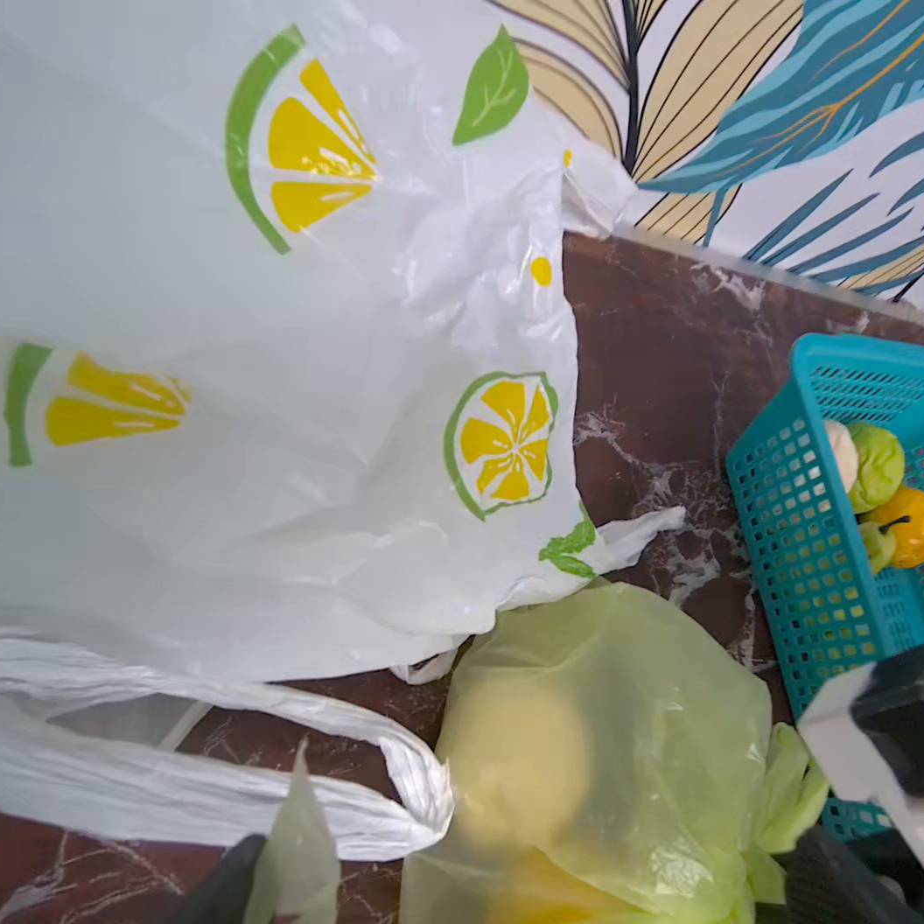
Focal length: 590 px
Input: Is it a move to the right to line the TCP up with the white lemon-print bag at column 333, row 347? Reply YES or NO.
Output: NO
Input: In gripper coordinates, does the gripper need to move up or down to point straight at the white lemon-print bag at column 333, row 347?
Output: up
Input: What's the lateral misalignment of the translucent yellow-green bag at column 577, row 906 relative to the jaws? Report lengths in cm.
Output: right: 1.7
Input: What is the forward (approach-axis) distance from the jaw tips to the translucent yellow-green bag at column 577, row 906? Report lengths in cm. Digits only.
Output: 7.6
